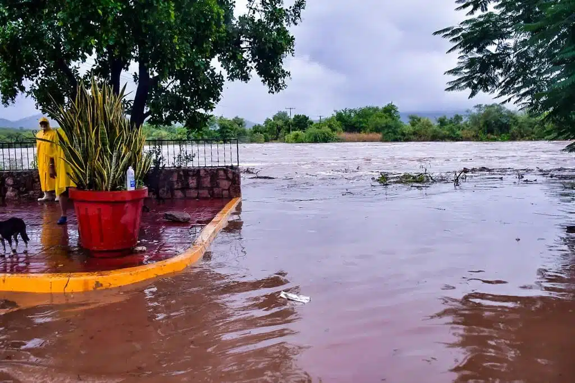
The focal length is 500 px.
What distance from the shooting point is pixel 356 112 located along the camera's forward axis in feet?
251

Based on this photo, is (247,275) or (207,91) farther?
(207,91)

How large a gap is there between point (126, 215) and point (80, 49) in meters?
3.65

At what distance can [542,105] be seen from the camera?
5500 millimetres

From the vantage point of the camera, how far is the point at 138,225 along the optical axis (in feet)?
19.4

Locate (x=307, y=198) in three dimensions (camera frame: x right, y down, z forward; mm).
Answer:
(486, 164, 12117)

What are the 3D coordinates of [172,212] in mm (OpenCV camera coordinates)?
(-1884, 341, 8156)

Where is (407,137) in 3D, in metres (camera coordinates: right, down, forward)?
(16.75, -7.57, 69.12)

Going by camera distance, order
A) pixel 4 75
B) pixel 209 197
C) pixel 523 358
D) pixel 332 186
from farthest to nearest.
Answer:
1. pixel 332 186
2. pixel 209 197
3. pixel 4 75
4. pixel 523 358

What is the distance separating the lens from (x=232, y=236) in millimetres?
7203

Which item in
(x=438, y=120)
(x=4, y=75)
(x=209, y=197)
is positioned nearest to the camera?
(x=4, y=75)

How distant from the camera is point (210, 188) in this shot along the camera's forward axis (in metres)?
10.9

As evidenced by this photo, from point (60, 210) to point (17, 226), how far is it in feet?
12.1

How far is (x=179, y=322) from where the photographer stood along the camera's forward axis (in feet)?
12.9

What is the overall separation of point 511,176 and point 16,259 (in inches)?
618

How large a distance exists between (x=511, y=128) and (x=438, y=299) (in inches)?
2576

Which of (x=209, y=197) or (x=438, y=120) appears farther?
(x=438, y=120)

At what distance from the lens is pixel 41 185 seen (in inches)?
389

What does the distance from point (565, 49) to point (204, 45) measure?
5538mm

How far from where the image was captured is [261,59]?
10.5 meters

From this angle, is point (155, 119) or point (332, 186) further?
point (332, 186)

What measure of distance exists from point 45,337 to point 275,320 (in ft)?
5.57

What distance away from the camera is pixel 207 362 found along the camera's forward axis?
10.5 ft
